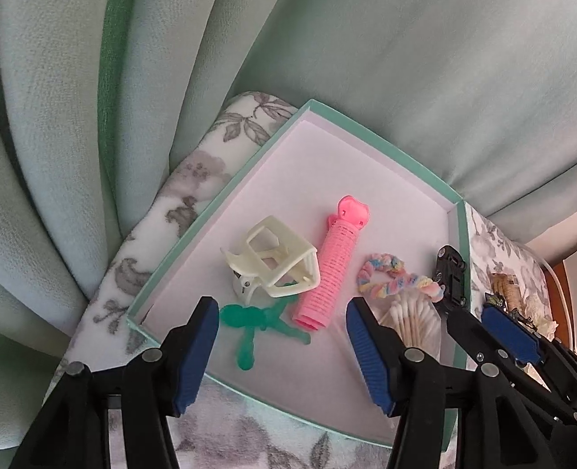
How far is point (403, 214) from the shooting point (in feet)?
0.911

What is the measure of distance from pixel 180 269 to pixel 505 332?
22.7 centimetres

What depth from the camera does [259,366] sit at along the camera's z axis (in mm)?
154

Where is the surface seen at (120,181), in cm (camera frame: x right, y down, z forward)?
(-10.9, -3.4, 15.1)

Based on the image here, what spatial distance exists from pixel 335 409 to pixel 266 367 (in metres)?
0.056

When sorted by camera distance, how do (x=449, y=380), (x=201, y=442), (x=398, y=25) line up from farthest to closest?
(x=398, y=25), (x=201, y=442), (x=449, y=380)

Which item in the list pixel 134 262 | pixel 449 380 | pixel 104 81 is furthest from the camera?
pixel 134 262

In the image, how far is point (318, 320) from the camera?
0.162 m

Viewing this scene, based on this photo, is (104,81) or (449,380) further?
(104,81)

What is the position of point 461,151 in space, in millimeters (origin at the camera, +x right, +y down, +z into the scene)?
(222, -105, 287)

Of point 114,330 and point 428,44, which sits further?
point 428,44

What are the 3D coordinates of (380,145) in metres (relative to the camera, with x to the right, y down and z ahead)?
(0.110, -0.106, 0.302)

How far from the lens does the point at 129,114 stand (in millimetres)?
116

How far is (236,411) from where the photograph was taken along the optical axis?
13.5cm

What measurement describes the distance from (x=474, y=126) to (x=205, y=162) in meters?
0.305

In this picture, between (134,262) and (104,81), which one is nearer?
(104,81)

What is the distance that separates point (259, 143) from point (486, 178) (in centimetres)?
30.6

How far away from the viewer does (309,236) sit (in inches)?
8.69

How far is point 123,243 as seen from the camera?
0.547ft

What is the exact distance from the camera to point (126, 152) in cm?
13.4

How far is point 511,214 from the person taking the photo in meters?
0.327

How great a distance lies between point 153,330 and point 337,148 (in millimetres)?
261

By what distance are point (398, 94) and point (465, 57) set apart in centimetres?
9.4
